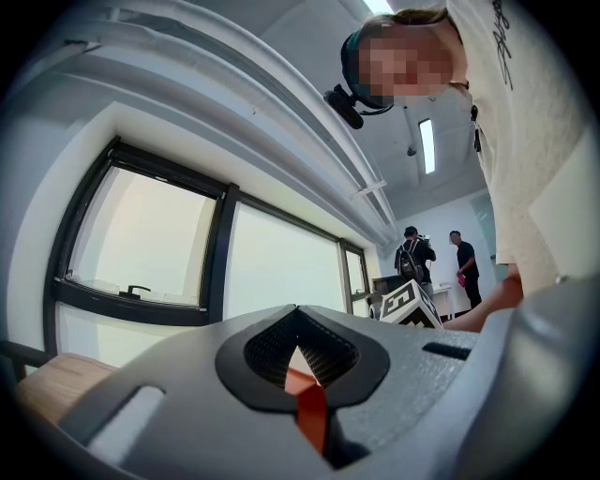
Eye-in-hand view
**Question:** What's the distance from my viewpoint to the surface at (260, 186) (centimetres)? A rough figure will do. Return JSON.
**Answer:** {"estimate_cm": 100}

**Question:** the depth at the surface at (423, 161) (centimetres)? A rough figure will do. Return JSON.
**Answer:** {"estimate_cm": 224}

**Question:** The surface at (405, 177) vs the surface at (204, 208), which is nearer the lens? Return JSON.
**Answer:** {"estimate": "surface at (204, 208)"}

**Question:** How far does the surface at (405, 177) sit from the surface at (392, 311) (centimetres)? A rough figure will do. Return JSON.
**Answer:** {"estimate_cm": 384}

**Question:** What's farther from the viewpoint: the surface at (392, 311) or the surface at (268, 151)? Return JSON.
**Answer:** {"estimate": "surface at (268, 151)"}

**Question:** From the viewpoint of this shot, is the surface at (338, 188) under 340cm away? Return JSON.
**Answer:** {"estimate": true}

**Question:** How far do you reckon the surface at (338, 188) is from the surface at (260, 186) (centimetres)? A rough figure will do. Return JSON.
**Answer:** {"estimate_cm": 80}

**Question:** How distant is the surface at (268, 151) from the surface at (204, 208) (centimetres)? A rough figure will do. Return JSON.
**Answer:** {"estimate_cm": 62}

